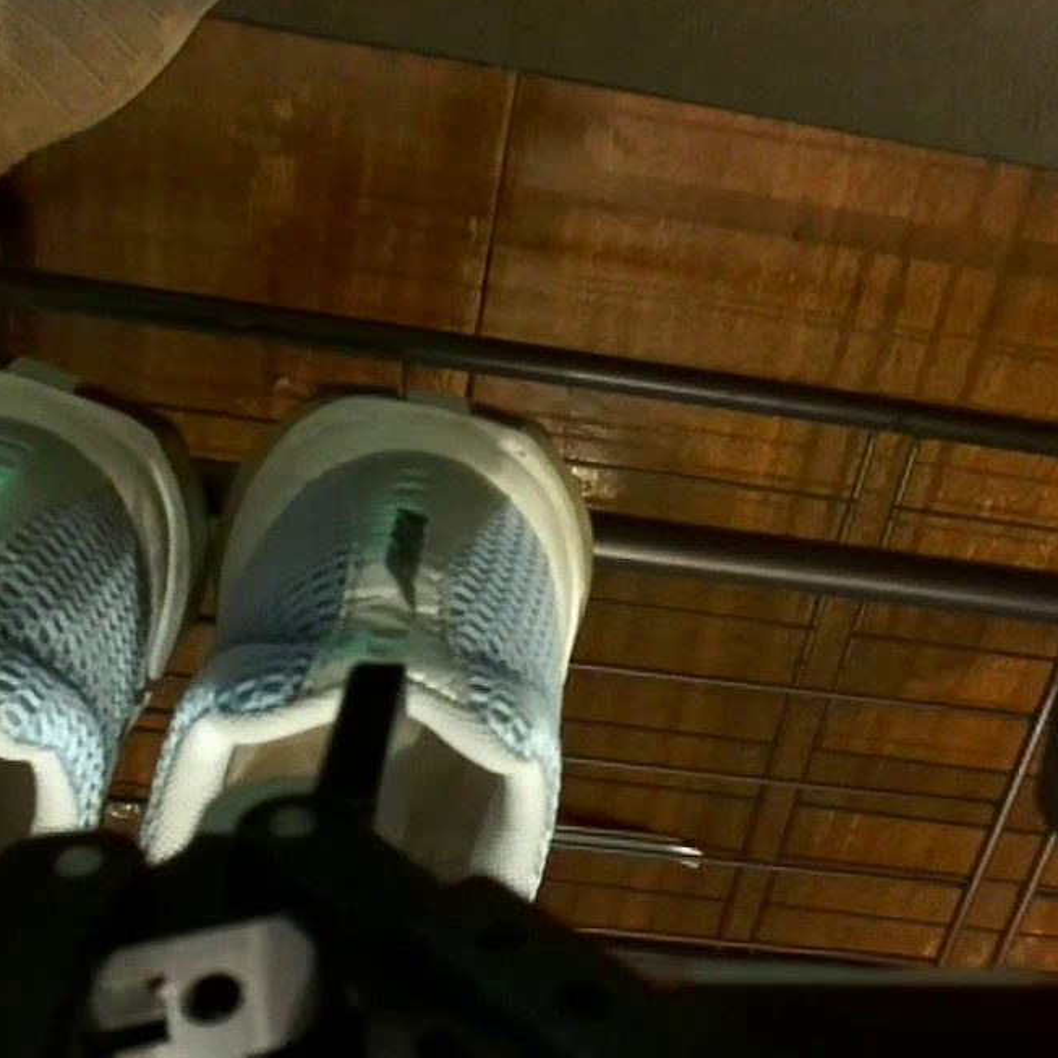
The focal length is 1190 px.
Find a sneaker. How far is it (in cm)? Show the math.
Pixel: (404, 551)
Edges: (218, 620), (566, 670)
Span in the image = √((566 - 218)² + (670 - 620)²) = 352 px
Actual span ≈ 6.8 cm
Depth = focal length · actual span / span in the image = 1190 · 6.8 / 352 = 23.0 cm
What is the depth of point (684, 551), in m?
0.299
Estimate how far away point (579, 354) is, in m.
0.457
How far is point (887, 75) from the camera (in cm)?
125.4
